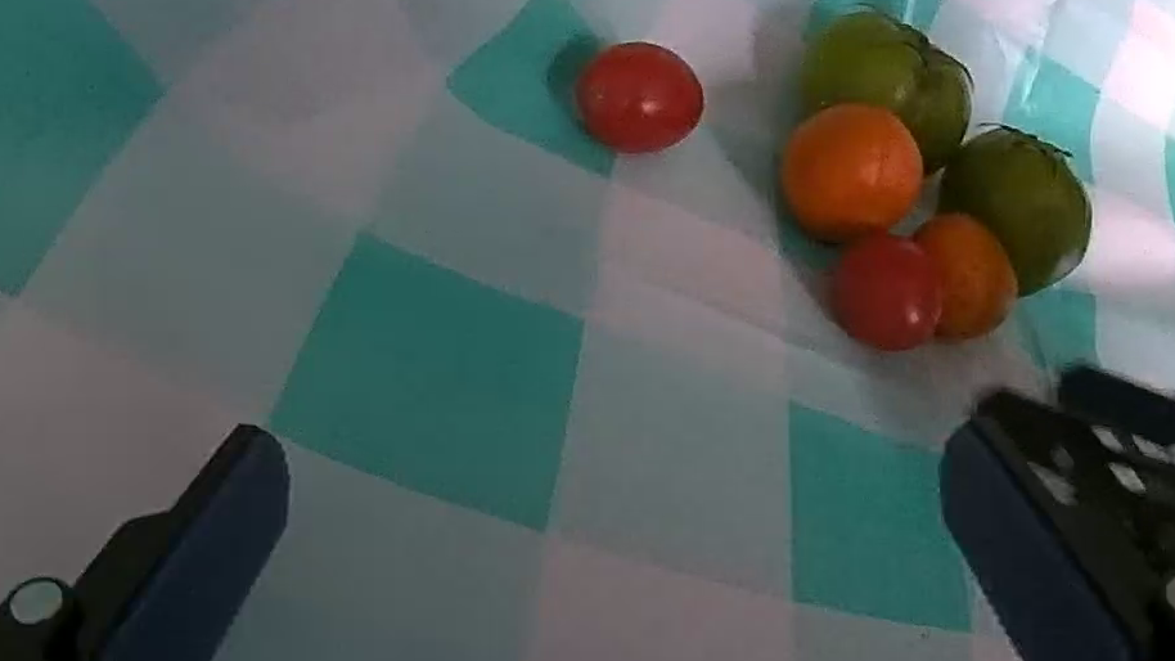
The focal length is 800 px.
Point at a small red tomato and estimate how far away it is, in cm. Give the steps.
Location: (638, 98)
Endpoints: (596, 56), (679, 139)
Span in pixels = √((679 − 596)² + (139 − 56)²) = 117 px
Actual span ≈ 3.5 cm
Depth = focal length × actual span / span in pixels = 800 × 3.5 / 117 = 23.9 cm
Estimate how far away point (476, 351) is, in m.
0.166
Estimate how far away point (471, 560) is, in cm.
13.2
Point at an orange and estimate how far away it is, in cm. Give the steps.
Location: (852, 161)
Endpoints: (833, 105), (867, 233)
Span in pixels = √((867 − 833)² + (233 − 105)²) = 132 px
Actual span ≈ 4.0 cm
Depth = focal length × actual span / span in pixels = 800 × 4.0 / 132 = 24.2 cm
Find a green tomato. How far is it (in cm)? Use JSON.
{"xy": [867, 57], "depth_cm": 25.8}
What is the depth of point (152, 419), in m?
0.121
